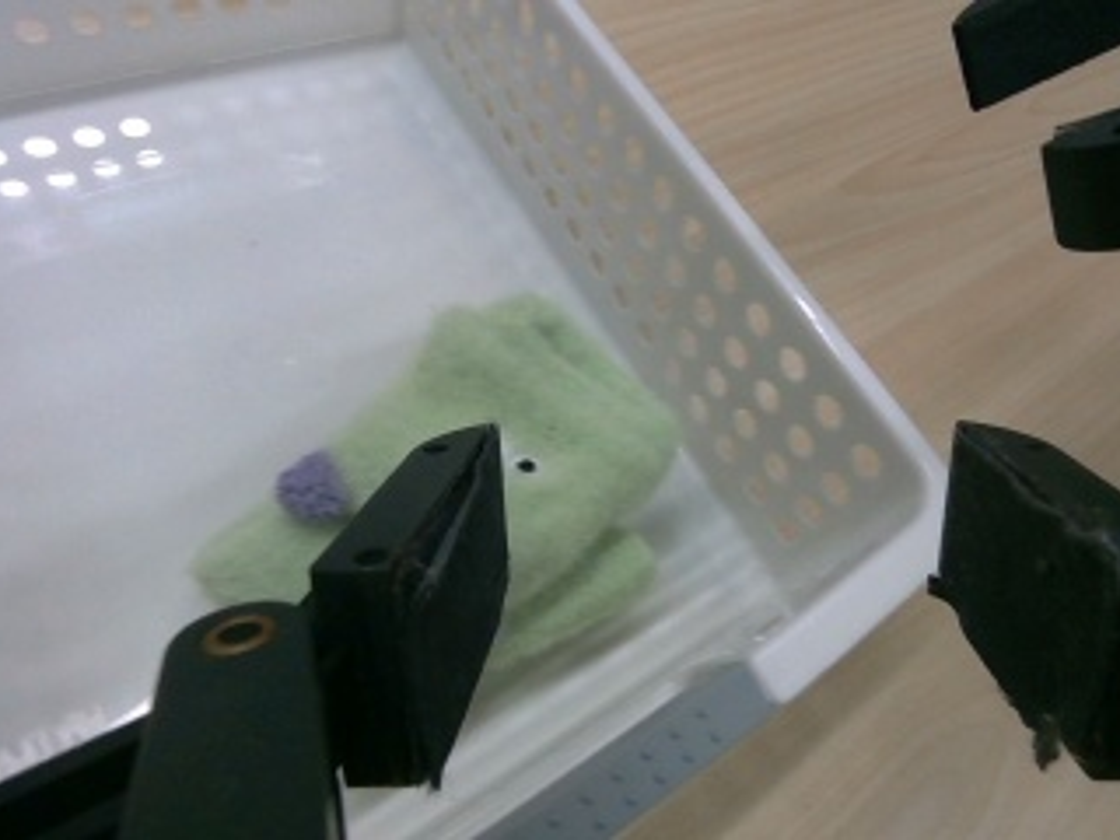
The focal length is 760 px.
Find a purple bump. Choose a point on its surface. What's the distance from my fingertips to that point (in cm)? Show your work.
Where the fingertips would meet: at (733, 471), depth ≈ 11.4 cm
Purple bump: at (313, 484), depth ≈ 16.6 cm
Forward = object depth - fingertip depth = 16.6 - 11.4 = 5.2 cm
Right of the fingertips ≈ -8.8 cm
Down from the fingertips ≈ 0.7 cm
Straight-line distance = sqrt(forward^2 + right^2 + down^2) = sqrt(5.2^2 + (-8.8)^2 + 0.7^2) = 10.2 cm
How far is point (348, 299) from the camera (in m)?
0.245
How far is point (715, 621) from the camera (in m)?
0.225
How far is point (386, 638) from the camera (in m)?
0.068
